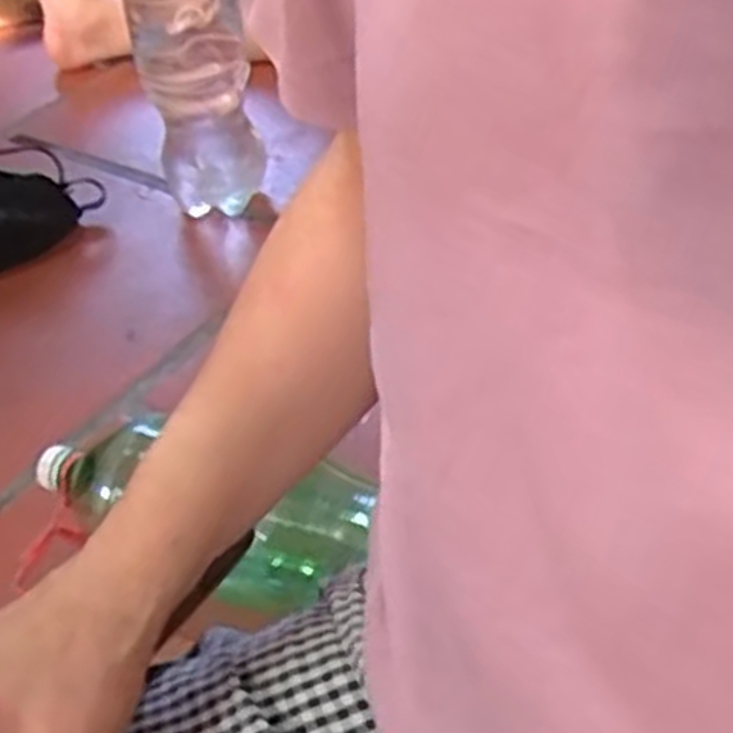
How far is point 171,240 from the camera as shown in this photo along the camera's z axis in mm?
1031

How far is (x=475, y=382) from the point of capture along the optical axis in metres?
0.234

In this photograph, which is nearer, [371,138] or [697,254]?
[697,254]

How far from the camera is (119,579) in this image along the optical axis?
1.235 feet

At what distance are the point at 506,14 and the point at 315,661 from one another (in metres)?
0.273

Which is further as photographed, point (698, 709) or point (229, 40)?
point (229, 40)

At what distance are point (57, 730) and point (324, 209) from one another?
216 mm

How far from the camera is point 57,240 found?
105.0cm

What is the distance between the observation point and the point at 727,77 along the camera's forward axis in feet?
0.527

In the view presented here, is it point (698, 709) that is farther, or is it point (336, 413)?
point (336, 413)

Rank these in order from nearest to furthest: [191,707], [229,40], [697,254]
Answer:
[697,254] < [191,707] < [229,40]

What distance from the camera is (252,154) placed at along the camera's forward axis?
1036 millimetres

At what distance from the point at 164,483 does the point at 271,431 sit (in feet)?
0.148

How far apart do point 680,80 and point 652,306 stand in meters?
0.039

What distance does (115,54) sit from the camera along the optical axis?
4.629ft

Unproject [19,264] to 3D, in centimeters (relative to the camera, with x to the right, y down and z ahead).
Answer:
(-34.9, -10.3, 102.3)

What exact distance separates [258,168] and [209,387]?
2.211ft

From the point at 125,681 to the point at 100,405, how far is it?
19.27 inches

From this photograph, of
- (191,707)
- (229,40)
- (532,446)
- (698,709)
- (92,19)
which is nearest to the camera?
(698,709)

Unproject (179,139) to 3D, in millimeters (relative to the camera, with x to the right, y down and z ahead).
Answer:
(-186, -226, 1001)

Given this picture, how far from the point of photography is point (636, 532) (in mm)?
196

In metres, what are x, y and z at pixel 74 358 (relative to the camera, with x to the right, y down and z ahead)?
(-0.250, -0.008, 0.877)

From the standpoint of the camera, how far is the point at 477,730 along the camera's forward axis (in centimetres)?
27.7
